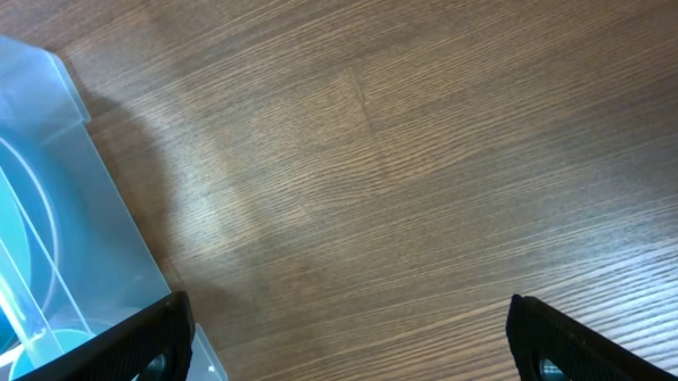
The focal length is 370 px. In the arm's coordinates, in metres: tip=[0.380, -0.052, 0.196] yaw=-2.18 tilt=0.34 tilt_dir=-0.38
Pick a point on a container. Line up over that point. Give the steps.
Container: at (81, 278)
Spot straight below the gripper: (380, 192)
Error right in the picture ≈ -0.207 m
Error up in the picture ≈ -0.056 m
Picture right, in the arm's axes = (cos(yaw), sin(yaw)) = (cos(-2.18), sin(-2.18)) = (-0.572, -0.820)
Picture up, in the arm's axes = (-sin(yaw), cos(yaw)) = (0.820, -0.572)
Move = error right × picture right + error up × picture up = -0.207 × (-0.572, -0.820) + (-0.056) × (0.820, -0.572) = (0.072, 0.202) m
New position = tip + move = (0.380, -0.052) + (0.072, 0.202) = (0.452, 0.150) m
Length of the move = √(0.072² + 0.202²) = 0.214 m
Lined up already (within 0.02 m)? 0.214 ≥ 0.02, so no
